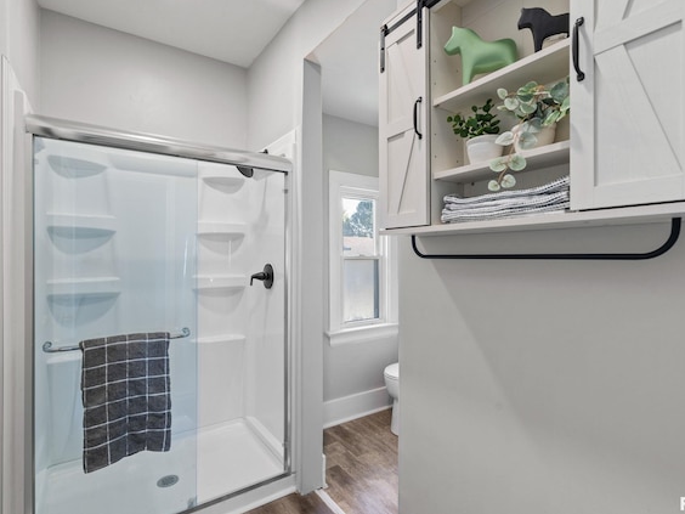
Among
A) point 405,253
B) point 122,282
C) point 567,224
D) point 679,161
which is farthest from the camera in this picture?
point 122,282

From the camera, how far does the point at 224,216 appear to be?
2129 mm

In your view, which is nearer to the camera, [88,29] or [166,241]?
[166,241]

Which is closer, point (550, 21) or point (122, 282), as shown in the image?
point (550, 21)

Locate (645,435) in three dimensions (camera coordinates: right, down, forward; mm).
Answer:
(628, 370, 731)

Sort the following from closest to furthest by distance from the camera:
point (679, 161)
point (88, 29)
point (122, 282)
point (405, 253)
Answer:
point (679, 161), point (405, 253), point (122, 282), point (88, 29)

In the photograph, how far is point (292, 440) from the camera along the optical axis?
194 cm

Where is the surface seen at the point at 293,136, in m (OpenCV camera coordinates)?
(-0.27, -0.66, 1.99)

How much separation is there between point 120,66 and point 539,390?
107 inches

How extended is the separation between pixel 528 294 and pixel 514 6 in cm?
79

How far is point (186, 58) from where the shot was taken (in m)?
2.41

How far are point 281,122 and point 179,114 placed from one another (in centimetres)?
78

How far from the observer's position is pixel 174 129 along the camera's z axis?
2.39 m

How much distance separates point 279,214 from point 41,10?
1.70 meters

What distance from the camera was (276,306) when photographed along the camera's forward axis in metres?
2.10

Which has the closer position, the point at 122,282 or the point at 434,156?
the point at 434,156

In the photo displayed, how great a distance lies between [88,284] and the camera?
159 cm

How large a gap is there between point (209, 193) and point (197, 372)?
96 cm

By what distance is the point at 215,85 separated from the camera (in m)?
2.53

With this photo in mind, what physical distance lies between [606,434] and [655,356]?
0.21 meters

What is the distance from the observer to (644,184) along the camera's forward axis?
1.96 ft

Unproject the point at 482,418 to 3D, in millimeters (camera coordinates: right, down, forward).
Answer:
(414, 475, 1049)

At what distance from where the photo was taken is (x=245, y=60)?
249 centimetres
